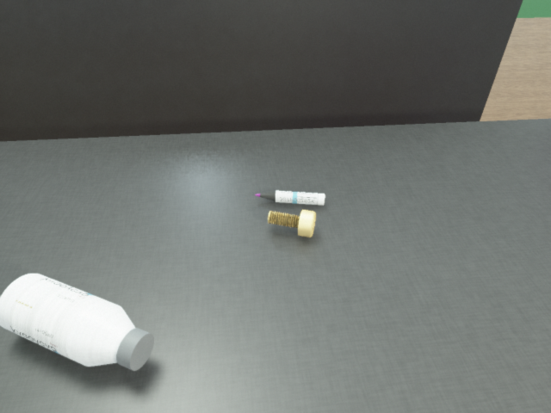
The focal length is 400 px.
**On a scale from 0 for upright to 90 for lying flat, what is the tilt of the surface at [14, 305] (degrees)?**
52 degrees

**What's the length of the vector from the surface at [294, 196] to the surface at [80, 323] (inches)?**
11.3 inches

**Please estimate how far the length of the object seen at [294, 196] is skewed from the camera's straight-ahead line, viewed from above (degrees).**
86 degrees

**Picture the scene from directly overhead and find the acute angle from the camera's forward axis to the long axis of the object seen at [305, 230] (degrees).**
76 degrees

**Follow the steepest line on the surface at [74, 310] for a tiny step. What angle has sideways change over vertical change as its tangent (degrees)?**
85 degrees

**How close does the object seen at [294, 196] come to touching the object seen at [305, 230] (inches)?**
1.4 inches

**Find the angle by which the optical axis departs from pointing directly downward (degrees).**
52 degrees

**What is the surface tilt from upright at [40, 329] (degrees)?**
31 degrees

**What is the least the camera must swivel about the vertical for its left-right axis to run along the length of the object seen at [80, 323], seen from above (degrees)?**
23 degrees

